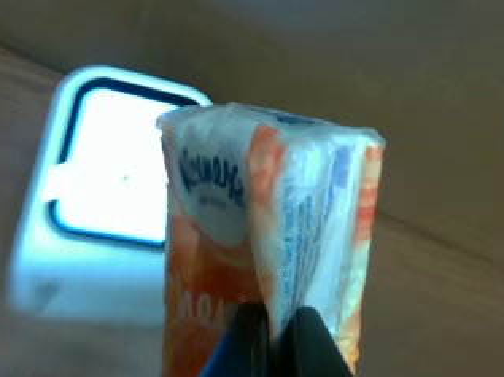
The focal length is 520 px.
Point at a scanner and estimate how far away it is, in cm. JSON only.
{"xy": [107, 191], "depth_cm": 26.1}
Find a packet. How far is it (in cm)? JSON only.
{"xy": [264, 233], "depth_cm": 8.8}
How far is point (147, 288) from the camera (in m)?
0.268
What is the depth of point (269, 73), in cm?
33.2
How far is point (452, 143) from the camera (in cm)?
34.3
